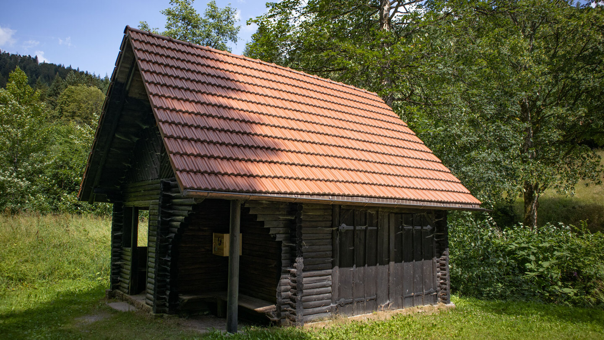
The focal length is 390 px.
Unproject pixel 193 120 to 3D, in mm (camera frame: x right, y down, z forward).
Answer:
(-1688, -777, 6156)

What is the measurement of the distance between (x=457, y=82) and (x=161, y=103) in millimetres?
13222

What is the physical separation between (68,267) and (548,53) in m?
23.0

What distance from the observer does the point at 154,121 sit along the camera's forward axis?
7695mm

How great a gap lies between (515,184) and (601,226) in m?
10.8

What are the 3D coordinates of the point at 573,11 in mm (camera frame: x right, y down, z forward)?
(13325, -7760, 19359)

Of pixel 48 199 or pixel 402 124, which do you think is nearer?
pixel 402 124

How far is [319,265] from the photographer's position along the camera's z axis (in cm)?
690

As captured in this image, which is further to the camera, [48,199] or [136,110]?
[48,199]

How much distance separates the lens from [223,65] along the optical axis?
8.11 meters

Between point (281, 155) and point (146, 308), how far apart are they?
3.87m

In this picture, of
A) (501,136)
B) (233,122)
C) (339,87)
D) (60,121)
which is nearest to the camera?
(233,122)

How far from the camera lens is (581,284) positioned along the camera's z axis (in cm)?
943

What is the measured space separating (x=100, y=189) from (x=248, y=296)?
445 centimetres

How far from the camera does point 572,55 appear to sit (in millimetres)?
19016

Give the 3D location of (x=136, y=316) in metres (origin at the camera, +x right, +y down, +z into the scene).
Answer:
(-2.97, 2.62, 7.05)

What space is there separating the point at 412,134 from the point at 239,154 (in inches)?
237

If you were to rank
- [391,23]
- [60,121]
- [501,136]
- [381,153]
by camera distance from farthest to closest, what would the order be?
[60,121] → [391,23] → [501,136] → [381,153]

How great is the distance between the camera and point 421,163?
934 centimetres

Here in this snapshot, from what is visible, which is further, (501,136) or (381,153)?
(501,136)

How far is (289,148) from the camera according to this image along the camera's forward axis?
6.96 metres

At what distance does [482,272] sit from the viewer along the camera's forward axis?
1076 centimetres

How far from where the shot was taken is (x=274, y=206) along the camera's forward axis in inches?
255
